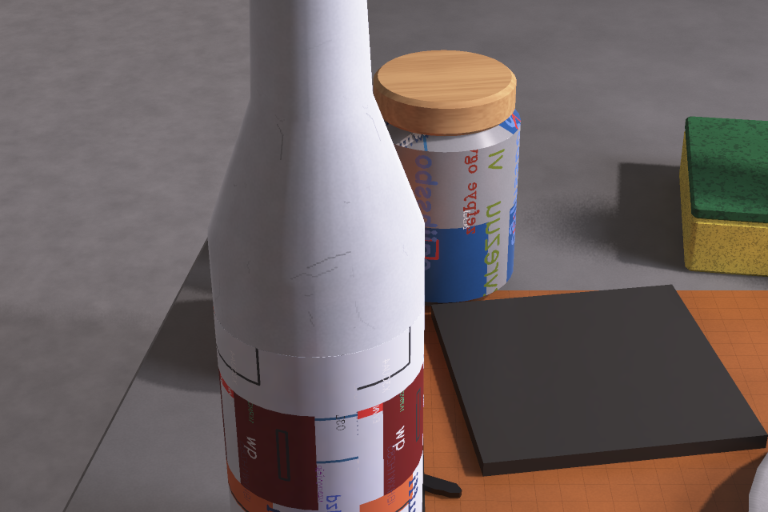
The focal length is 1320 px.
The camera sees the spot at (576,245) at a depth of 0.63 meters.
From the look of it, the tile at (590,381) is 0.52 meters from the camera.
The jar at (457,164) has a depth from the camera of 0.54 meters.
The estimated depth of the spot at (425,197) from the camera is 0.55 meters.
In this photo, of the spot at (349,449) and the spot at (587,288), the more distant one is the spot at (587,288).
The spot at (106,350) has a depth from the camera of 2.06 meters.
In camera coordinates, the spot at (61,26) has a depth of 3.29 meters.
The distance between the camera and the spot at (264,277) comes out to 0.34 meters.
